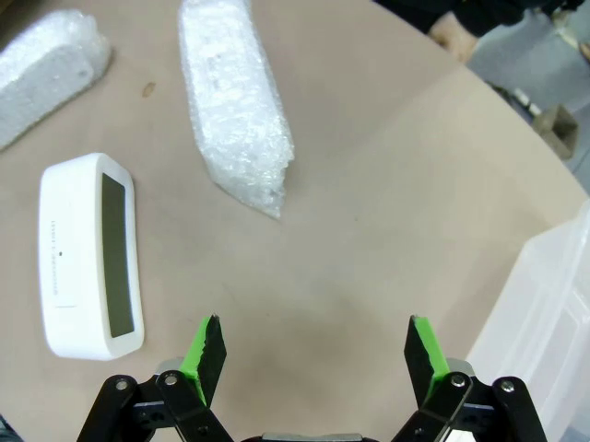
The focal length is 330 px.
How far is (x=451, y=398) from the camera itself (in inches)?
3.26

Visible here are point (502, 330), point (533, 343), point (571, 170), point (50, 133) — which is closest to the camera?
point (533, 343)

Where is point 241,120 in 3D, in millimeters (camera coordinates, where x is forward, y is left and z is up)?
(187, 31, 63)

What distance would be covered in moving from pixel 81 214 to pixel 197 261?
9.8 centimetres

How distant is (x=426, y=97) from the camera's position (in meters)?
0.29

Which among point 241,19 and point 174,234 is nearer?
point 241,19

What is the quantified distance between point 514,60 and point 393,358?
82.20 inches

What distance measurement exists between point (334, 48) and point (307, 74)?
4.4 cm

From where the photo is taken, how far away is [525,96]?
1.48 meters

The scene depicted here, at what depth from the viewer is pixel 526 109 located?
143.9 cm

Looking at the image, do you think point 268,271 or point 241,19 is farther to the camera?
point 268,271

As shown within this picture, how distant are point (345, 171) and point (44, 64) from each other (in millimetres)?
275

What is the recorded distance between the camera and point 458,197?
279mm

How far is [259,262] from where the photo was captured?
25.4 cm

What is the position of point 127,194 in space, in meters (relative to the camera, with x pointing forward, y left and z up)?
(0.235, 0.129, 0.026)

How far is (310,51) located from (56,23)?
0.24m

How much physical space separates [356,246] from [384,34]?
0.23 metres

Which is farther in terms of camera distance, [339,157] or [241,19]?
[339,157]

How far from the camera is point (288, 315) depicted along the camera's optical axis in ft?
0.82

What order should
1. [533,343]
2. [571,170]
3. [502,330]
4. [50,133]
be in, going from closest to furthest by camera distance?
[533,343], [502,330], [50,133], [571,170]

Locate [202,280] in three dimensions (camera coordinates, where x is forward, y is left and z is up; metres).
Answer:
(0.248, 0.071, -0.040)

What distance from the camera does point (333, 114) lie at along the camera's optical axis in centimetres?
28.0

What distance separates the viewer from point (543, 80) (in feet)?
4.60
